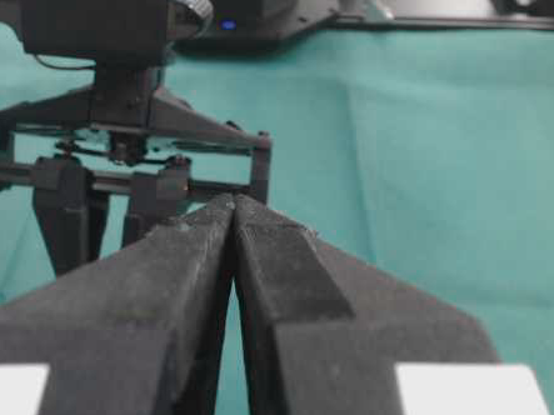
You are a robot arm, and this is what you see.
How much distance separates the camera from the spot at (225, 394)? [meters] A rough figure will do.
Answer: 0.44 m
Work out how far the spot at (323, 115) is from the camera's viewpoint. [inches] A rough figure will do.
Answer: 26 in
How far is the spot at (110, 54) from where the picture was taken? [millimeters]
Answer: 317 mm
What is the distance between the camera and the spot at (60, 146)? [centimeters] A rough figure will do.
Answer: 37 cm
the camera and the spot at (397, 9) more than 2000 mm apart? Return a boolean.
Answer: False
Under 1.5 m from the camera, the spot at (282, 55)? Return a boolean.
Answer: True
